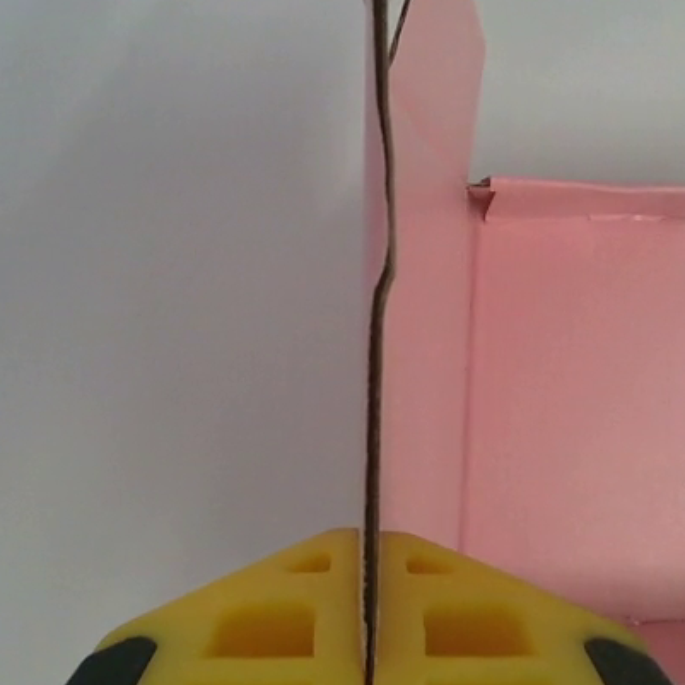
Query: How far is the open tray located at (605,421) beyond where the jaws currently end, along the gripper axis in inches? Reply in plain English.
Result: The open tray located at (605,421) is 5 inches ahead.
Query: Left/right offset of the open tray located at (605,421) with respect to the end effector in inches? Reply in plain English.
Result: Just about 3 inches right.
